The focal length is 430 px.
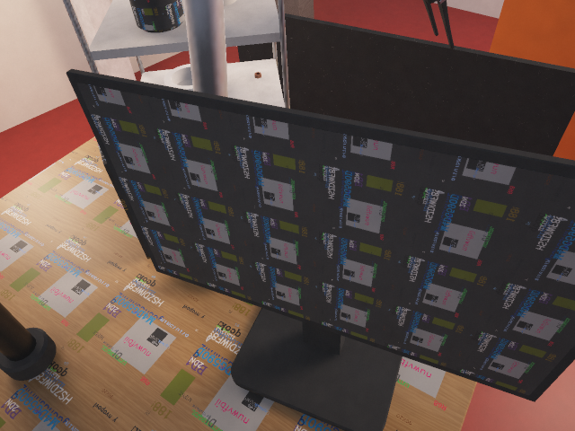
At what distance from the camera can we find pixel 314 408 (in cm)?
55.6

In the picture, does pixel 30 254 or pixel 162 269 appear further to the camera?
pixel 30 254

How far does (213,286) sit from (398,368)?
0.915ft

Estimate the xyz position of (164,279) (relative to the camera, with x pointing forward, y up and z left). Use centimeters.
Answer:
(72.6, -10.9, 20.9)

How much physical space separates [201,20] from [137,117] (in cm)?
12.2

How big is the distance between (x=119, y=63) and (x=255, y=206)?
100.64 inches

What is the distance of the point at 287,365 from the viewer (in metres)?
0.60

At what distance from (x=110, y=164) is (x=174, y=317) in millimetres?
290

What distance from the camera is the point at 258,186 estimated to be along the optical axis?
0.41 metres

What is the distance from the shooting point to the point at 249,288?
55.4 centimetres

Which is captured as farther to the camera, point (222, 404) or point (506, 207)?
point (222, 404)

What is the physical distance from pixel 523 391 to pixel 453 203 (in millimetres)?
276

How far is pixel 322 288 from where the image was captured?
485mm

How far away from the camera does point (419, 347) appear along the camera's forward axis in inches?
19.32

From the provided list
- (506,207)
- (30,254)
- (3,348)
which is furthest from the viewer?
(30,254)

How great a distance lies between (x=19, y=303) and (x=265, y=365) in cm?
43.3

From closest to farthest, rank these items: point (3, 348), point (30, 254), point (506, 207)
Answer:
1. point (506, 207)
2. point (3, 348)
3. point (30, 254)

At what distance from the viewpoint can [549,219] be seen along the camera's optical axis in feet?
1.01

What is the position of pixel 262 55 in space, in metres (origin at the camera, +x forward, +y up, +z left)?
(1.357, 0.510, 0.079)

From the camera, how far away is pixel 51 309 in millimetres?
697

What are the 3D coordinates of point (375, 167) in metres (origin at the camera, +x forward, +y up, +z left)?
(0.336, 0.038, -0.070)

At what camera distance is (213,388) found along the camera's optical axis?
59.2 centimetres

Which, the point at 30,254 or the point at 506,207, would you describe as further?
the point at 30,254
